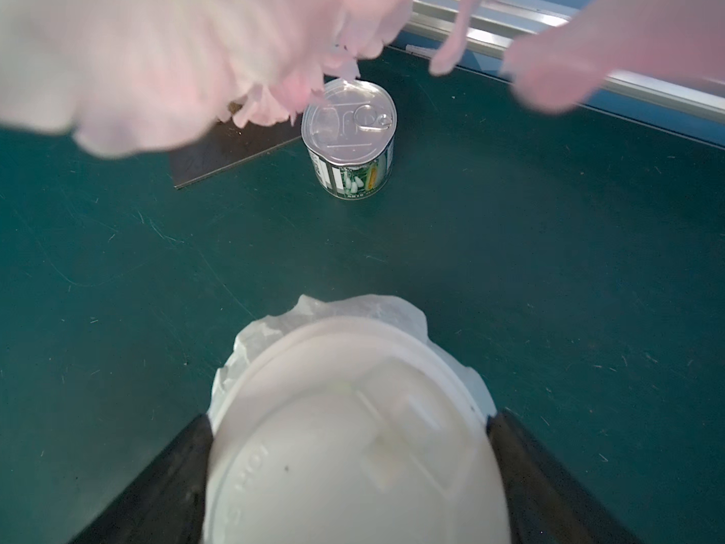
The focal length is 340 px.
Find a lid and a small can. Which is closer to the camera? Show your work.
Lid: pixel (355, 470), depth ~ 8.2 cm
Small can: pixel (349, 125), depth ~ 27.9 cm
Comparison: 8.2 < 27.9
Closer: lid
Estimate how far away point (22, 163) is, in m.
0.370
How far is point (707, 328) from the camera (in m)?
0.267
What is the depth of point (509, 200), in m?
0.312
